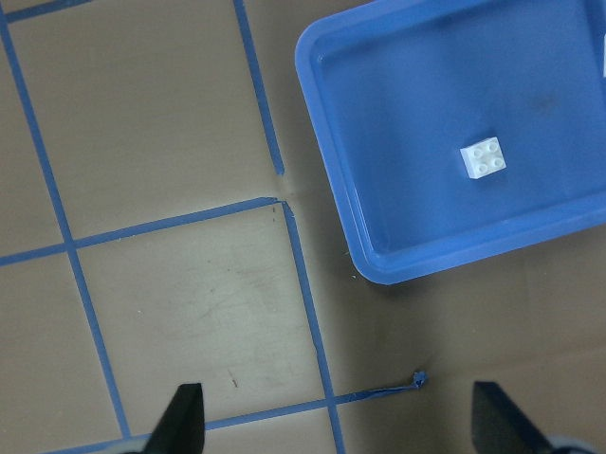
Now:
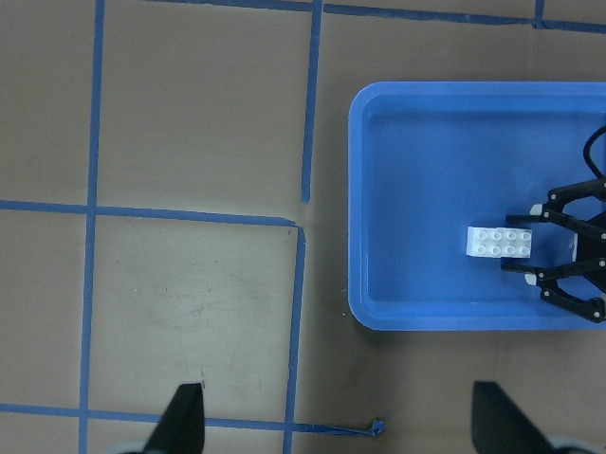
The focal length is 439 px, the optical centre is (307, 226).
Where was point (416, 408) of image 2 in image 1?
[455, 348]
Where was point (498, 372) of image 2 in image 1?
[530, 290]
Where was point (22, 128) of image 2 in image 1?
out of view
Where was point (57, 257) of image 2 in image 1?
[53, 301]
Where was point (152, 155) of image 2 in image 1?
[110, 172]
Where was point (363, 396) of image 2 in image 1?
[397, 352]
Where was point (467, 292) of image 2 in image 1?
[476, 218]
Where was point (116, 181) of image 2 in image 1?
[83, 209]
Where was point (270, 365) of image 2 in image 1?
[295, 347]
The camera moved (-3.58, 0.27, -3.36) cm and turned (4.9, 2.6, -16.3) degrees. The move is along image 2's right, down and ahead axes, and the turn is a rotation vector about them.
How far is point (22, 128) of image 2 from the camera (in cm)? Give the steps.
Match in image 1: out of view, so can't triangulate
Depth ≈ 49.3 cm
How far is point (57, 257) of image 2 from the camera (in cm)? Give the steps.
Match in image 1: (53, 301)
Lens distortion: small
Corrected for the turn = (53, 301) rotated by (-4.9, -2.6, 16.3) degrees = (6, 262)
Shift in x = 6 - 57 = -51 px
Pixels from centre = 6 - 307 = -301 px
Depth = (focal length × move right - pixels from centre × move ahead) / shift = (439 × (-3.58) - (-301) × (-3.36)) / (-51) = (-1571.62 - 1011.36) / (-51) = -2582.98 / (-51) = 50.6 cm
